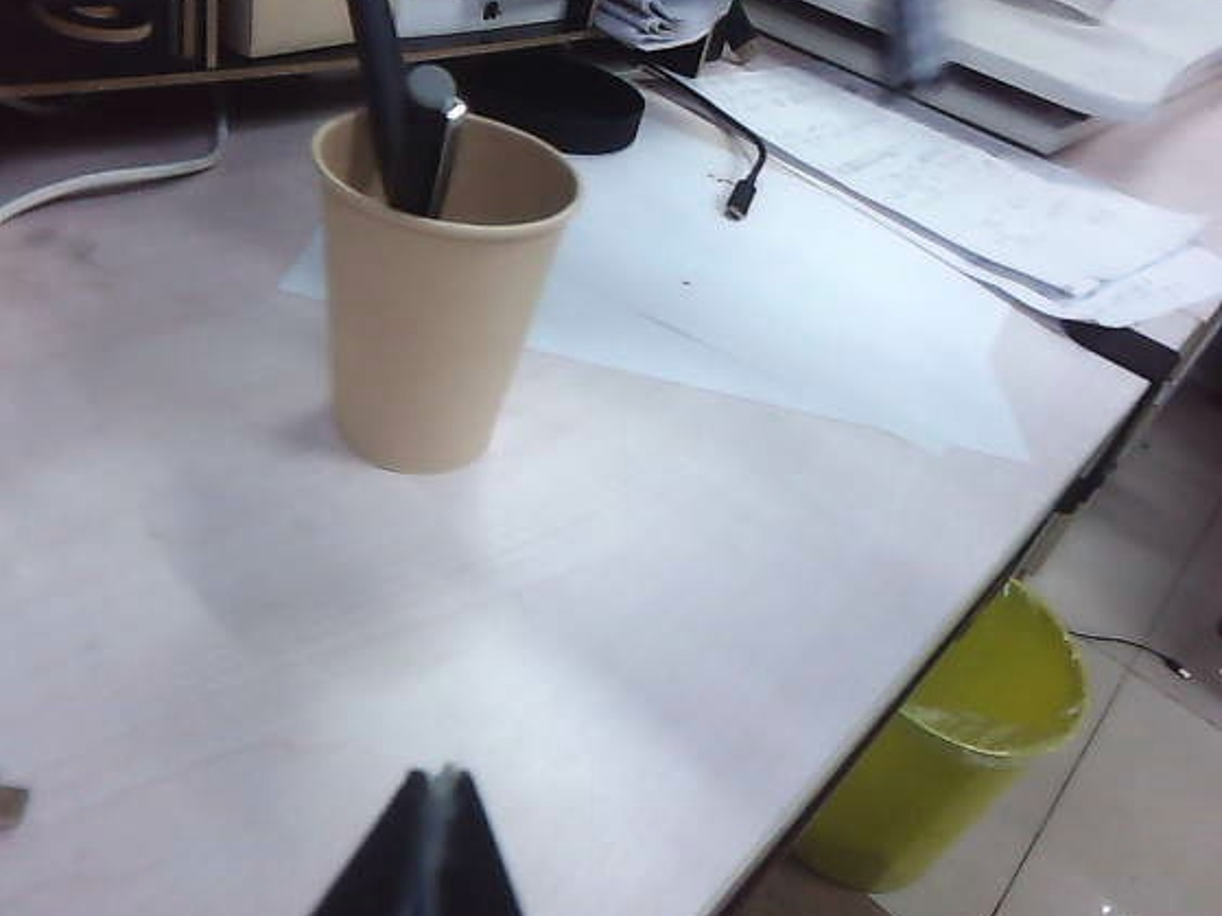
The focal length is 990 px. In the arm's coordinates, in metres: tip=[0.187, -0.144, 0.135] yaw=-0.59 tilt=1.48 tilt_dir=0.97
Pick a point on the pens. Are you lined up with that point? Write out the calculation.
Pens: pixel (394, 106)
Going straight down, the gripper lands: below the image
Error right in the image ≈ -0.031 m
Error up in the image ≈ 0.190 m
Image right, in the arm's axes = (cos(yaw), sin(yaw)) = (cos(-0.59), sin(-0.59)) = (0.831, -0.556)
Image up, in the arm's axes = (-sin(yaw), cos(yaw)) = (0.556, 0.831)
Move = error right × image right + error up × image up = -0.031 × (0.831, -0.556) + 0.190 × (0.556, 0.831) = (0.080, 0.175) m
New position = tip + move = (0.187, -0.144) + (0.080, 0.175) = (0.267, 0.031) m
Length of the move = √(0.080² + 0.175²) = 0.192 m
Lined up (within 0.02 m)? 0.192 ≥ 0.02, so no
